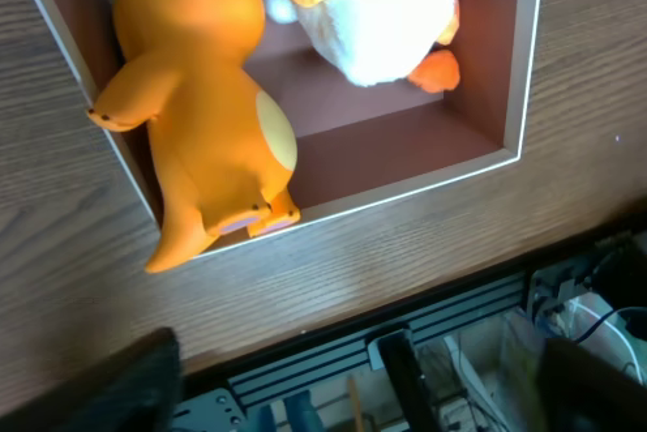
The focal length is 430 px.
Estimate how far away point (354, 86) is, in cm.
28.0
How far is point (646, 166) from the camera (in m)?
0.42
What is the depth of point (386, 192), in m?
0.23
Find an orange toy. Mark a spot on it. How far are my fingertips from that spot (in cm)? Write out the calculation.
Where the fingertips would meet: pixel (357, 348), depth ≈ 9.5 cm
Orange toy: pixel (181, 90), depth ≈ 16.5 cm
Ahead = object depth - fingertip depth = 16.5 - 9.5 = 7.0 cm
Right of the fingertips ≈ -6.9 cm
Down from the fingertips ≈ -7.6 cm
Straight-line distance = sqrt(ahead^2 + right^2 + down^2) = sqrt(7.0^2 + (-6.9)^2 + (-7.6)^2) = 12.4 cm
